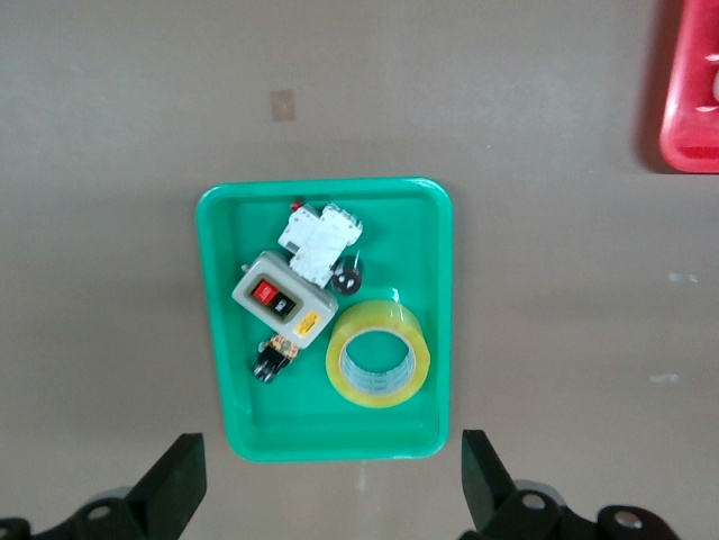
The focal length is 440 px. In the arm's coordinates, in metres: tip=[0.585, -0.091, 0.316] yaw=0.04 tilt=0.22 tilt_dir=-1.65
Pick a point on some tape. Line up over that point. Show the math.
Tape: at (367, 388)
Where the gripper would land: (361, 242)
Offset right in the image ≈ 0.006 m
Offset up in the image ≈ -0.156 m
Image right, in the arm's axes = (cos(yaw), sin(yaw)) = (cos(0.04), sin(0.04)) = (0.999, 0.040)
Image up, in the arm's axes = (-sin(yaw), cos(yaw)) = (-0.040, 0.999)
Move = offset right · image right + offset up · image up = 0.006 · (0.999, 0.040) + (-0.156) · (-0.040, 0.999) = (0.012, -0.156) m
Goal = tip + move = (0.585, -0.091) + (0.012, -0.156) = (0.597, -0.247) m
Length of the move = √(0.012² + (-0.156)²) = 0.156 m
Lined up to begin with (within 0.02 m)? 0.156 ≥ 0.02, so no
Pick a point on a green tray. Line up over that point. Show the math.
Green tray: at (293, 419)
Where the gripper would land: (361, 242)
Offset right in the image ≈ -0.088 m
Offset up in the image ≈ -0.223 m
Image right, in the arm's axes = (cos(yaw), sin(yaw)) = (cos(0.04), sin(0.04)) = (0.999, 0.040)
Image up, in the arm's axes = (-sin(yaw), cos(yaw)) = (-0.040, 0.999)
Move = offset right · image right + offset up · image up = -0.088 · (0.999, 0.040) + (-0.223) · (-0.040, 0.999) = (-0.079, -0.226) m
Goal = tip + move = (0.585, -0.091) + (-0.079, -0.226) = (0.506, -0.317) m
Length of the move = √((-0.079)² + (-0.226)²) = 0.239 m
Lined up to begin with (within 0.02 m)? 0.239 ≥ 0.02, so no
